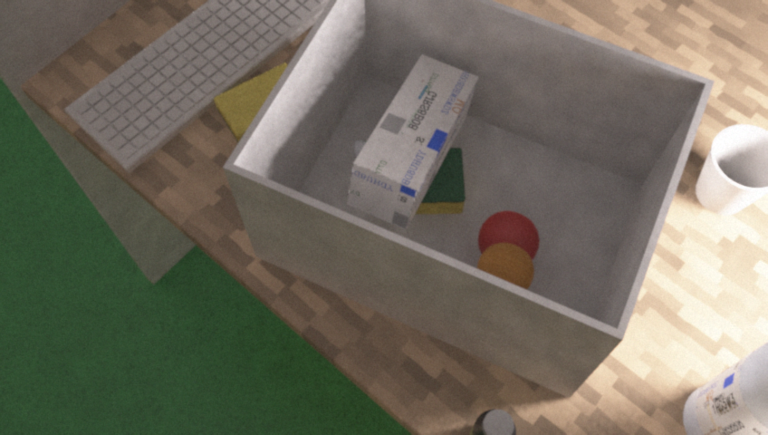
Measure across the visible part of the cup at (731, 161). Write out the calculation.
Real size ≈ 10.5 cm
Endpoints: (731, 126), (731, 213)
Size in pixels = 213 − 126 = 87 px
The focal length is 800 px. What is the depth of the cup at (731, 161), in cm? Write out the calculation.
Depth = focal length × real size / size in pixels = 800 × 10.5 / 87 = 96.6 cm
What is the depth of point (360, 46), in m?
1.00
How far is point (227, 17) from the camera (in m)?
1.10
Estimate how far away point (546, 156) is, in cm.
102.4
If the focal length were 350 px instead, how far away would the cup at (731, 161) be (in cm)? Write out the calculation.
Depth = focal length × real size / size in pixels = 350 × 10.5 / 87 = 42.2 cm
